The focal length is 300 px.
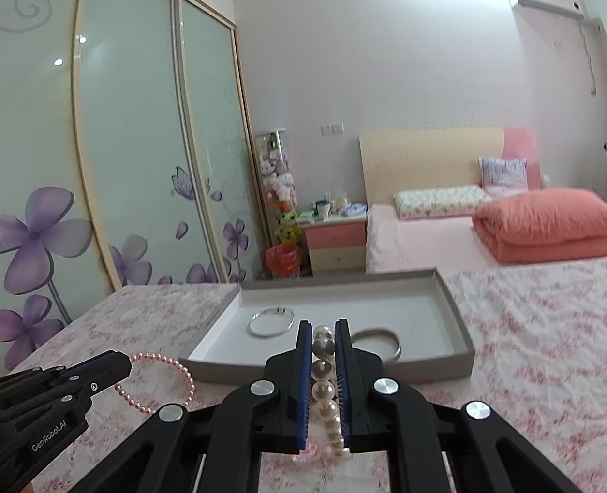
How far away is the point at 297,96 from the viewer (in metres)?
2.190

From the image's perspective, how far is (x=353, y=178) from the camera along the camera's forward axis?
7.537 ft

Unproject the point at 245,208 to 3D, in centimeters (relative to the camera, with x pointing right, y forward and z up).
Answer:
(-44.3, 225.5, 29.1)

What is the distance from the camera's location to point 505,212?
1040 mm

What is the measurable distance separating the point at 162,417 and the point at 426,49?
8.469 feet

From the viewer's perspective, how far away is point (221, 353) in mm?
364

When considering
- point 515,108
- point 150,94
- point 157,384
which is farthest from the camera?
point 515,108

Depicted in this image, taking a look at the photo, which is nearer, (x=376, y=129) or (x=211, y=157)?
(x=211, y=157)

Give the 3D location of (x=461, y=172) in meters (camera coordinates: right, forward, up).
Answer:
(1.191, 2.000, 0.573)

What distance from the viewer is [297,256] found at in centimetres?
221.2

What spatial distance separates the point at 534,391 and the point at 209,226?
1755mm

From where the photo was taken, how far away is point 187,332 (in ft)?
1.397

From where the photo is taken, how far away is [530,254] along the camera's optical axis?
3.191 feet

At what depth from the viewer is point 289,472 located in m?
0.189

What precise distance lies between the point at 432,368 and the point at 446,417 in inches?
8.32

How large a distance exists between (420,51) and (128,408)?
2.589 m

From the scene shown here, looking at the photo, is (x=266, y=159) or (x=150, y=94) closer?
(x=150, y=94)

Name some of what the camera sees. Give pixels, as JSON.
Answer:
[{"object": "bigger white pearl bracelet", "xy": [326, 390]}]
